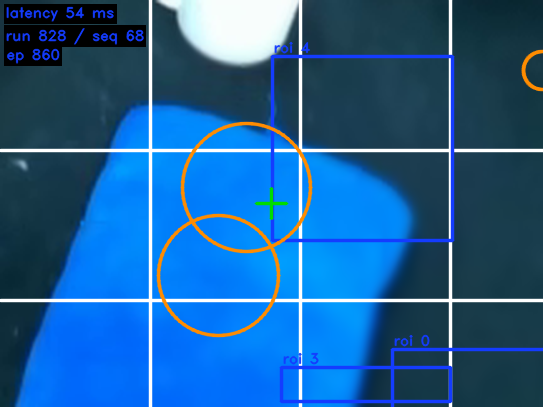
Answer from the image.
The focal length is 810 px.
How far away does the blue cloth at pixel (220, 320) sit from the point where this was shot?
0.289 m.
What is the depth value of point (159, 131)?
0.329 m.
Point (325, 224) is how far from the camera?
0.320 m.
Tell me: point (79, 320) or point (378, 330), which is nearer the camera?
Point (79, 320).
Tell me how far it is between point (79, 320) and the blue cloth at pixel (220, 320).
0.049 m.
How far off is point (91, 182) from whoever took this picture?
0.341 m.
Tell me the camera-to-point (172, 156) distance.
0.323 m.
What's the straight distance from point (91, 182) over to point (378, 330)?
0.135 m.
